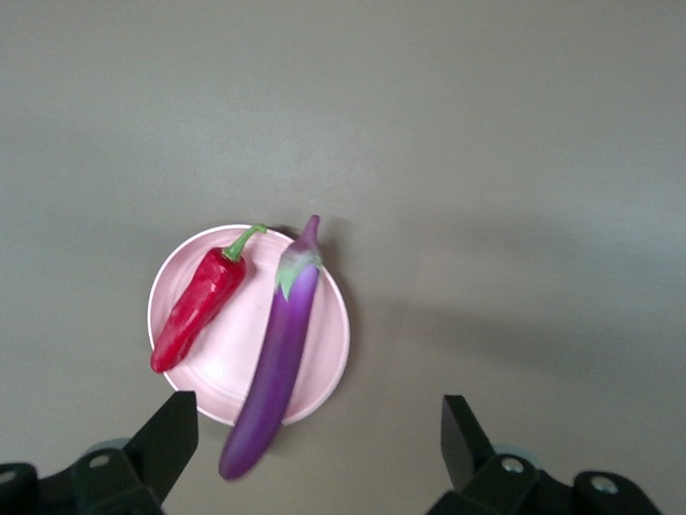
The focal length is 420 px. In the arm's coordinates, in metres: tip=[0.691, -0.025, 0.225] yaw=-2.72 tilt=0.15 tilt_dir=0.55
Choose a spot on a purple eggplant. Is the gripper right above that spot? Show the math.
Purple eggplant: at (258, 423)
Spot straight below the gripper: (373, 301)
Gap right in the image ≈ -0.093 m
Gap up in the image ≈ -0.094 m
Image right, in the arm's axes = (cos(yaw), sin(yaw)) = (cos(-2.72), sin(-2.72)) = (-0.912, -0.409)
Image up, in the arm's axes = (-sin(yaw), cos(yaw)) = (0.409, -0.912)
Move = gap right × image right + gap up × image up = -0.093 × (-0.912, -0.409) + (-0.094) × (0.409, -0.912) = (0.046, 0.124) m
New position = tip + move = (0.691, -0.025) + (0.046, 0.124) = (0.737, 0.099) m
Distance to move = √(0.046² + 0.124²) = 0.132 m
Lined up (within 0.02 m)? 0.132 ≥ 0.02, so no
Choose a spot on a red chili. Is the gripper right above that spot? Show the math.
Red chili: at (220, 273)
Spot straight below the gripper: (373, 301)
Gap right in the image ≈ -0.129 m
Gap up in the image ≈ 0.033 m
Image right, in the arm's axes = (cos(yaw), sin(yaw)) = (cos(-2.72), sin(-2.72)) = (-0.912, -0.409)
Image up, in the arm's axes = (-sin(yaw), cos(yaw)) = (0.409, -0.912)
Move = gap right × image right + gap up × image up = -0.129 × (-0.912, -0.409) + 0.033 × (0.409, -0.912) = (0.131, 0.023) m
New position = tip + move = (0.691, -0.025) + (0.131, 0.023) = (0.822, -0.002) m
Distance to move = √(0.131² + 0.023²) = 0.133 m
Lined up (within 0.02 m)? 0.133 ≥ 0.02, so no
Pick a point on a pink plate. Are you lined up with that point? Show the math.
Pink plate: at (218, 367)
Spot straight below the gripper: (373, 301)
Gap right in the image ≈ -0.157 m
Gap up in the image ≈ -0.070 m
Image right, in the arm's axes = (cos(yaw), sin(yaw)) = (cos(-2.72), sin(-2.72)) = (-0.912, -0.409)
Image up, in the arm's axes = (-sin(yaw), cos(yaw)) = (0.409, -0.912)
Move = gap right × image right + gap up × image up = -0.157 × (-0.912, -0.409) + (-0.070) × (0.409, -0.912) = (0.115, 0.128) m
New position = tip + move = (0.691, -0.025) + (0.115, 0.128) = (0.806, 0.103) m
Distance to move = √(0.115² + 0.128²) = 0.172 m
Lined up (within 0.02 m)? 0.172 ≥ 0.02, so no
